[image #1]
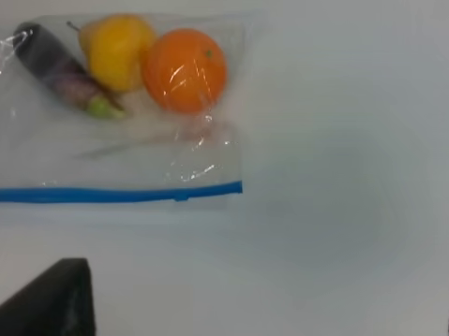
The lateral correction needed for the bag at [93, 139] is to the left.
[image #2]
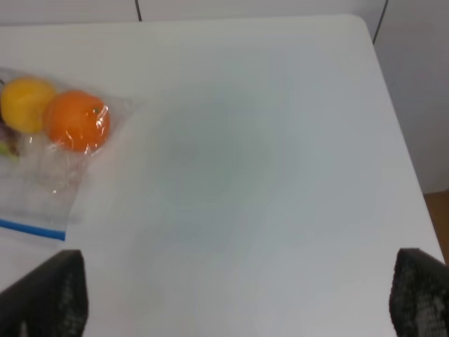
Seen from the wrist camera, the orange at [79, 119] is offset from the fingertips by 172 mm to the left.
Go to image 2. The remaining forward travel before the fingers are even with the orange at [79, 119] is 389 mm.
